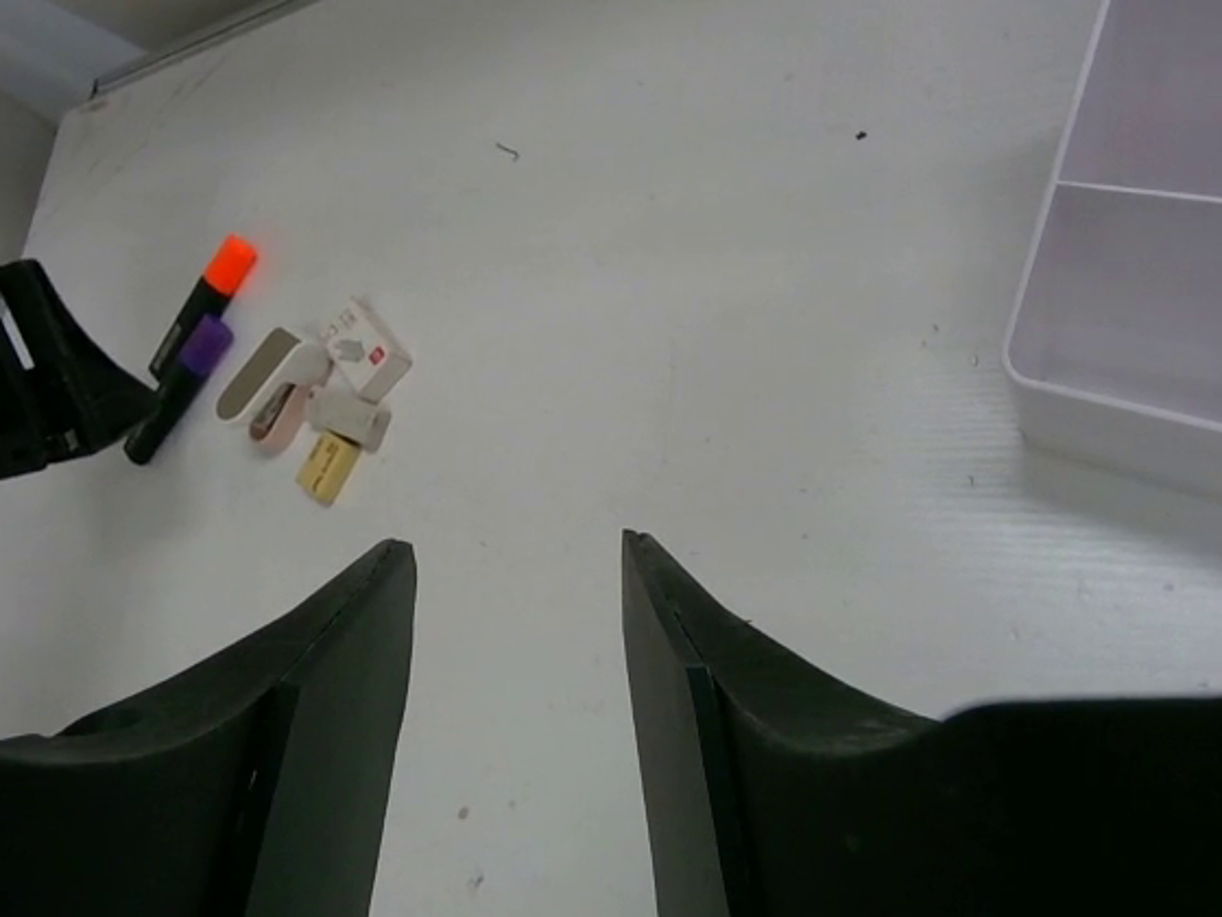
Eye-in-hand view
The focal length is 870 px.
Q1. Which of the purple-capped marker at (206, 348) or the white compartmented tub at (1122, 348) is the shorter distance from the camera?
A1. The white compartmented tub is closer.

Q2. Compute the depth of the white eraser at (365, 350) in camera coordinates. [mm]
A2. 449 mm or so.

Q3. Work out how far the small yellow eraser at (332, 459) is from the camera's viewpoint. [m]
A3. About 0.444 m.

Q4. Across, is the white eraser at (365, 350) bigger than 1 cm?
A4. yes

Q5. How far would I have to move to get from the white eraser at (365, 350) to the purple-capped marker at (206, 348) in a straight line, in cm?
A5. Roughly 13.8 cm in a straight line.

